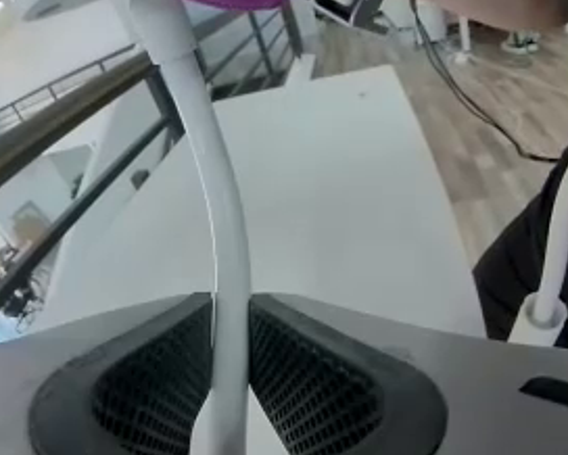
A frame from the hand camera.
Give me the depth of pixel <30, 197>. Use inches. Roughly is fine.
About 268 in.
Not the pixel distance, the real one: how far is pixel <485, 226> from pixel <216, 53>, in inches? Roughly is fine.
About 171 in.
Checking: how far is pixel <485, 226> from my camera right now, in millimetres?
About 1391 mm.
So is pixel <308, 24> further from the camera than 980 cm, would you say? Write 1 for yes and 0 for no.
0
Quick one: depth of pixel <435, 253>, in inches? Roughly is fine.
About 16 in.
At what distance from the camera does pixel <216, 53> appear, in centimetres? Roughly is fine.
About 423 cm.
